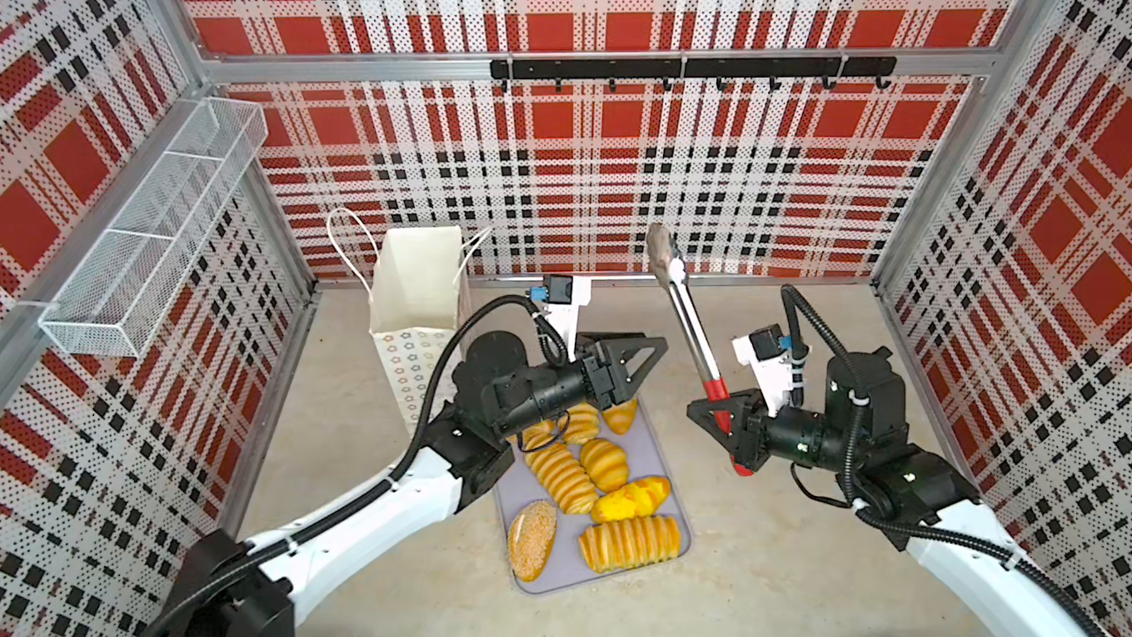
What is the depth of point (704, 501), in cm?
93.4
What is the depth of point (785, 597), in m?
0.852
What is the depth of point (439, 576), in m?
0.870
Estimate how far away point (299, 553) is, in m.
0.455
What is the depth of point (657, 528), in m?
0.855
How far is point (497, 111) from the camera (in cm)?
99.3
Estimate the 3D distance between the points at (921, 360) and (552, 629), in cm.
84.1
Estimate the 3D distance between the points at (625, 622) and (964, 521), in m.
0.471
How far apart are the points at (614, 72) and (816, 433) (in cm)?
58.9
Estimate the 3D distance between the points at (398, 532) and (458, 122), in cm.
71.5
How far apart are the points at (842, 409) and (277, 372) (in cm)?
99.7
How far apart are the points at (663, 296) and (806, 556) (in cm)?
47.2
